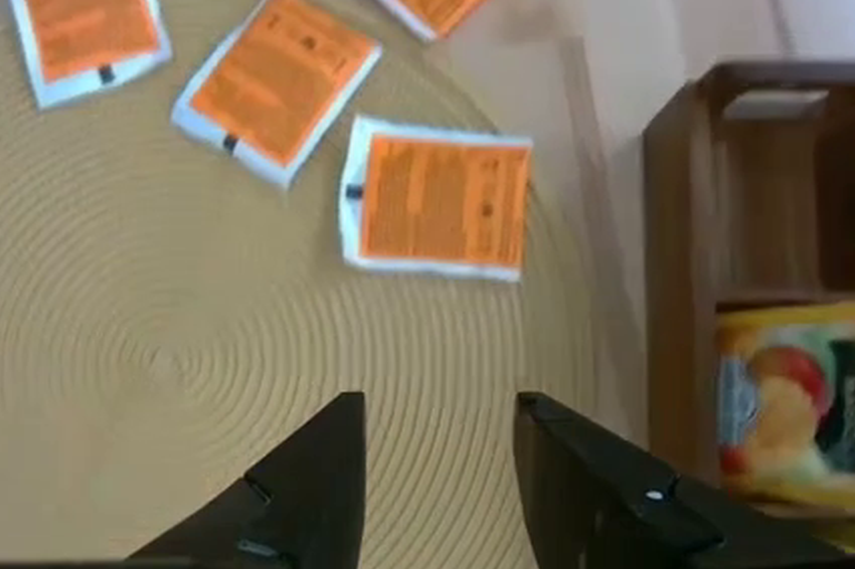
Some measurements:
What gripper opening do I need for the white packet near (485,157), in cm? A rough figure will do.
approximately 8 centimetres
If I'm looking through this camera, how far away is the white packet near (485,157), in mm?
approximately 288 millimetres
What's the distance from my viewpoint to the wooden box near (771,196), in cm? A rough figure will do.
approximately 28 centimetres
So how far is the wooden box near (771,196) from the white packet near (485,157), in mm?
approximately 125 millimetres
